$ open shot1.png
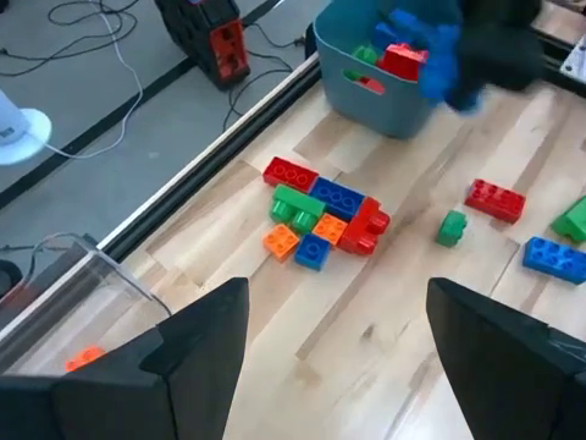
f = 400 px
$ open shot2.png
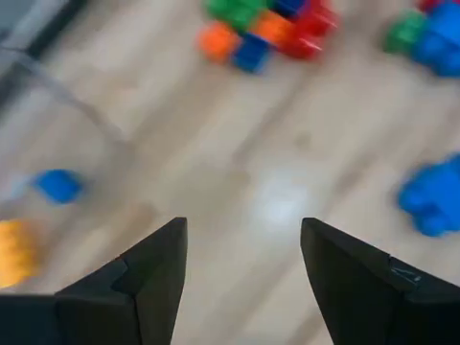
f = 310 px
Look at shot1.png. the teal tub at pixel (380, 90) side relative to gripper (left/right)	Right.
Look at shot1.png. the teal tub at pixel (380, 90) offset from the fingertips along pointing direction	0.43 m.
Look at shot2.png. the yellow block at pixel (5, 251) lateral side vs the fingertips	Left.
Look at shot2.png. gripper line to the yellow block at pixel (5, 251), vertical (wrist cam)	Down 0.12 m.
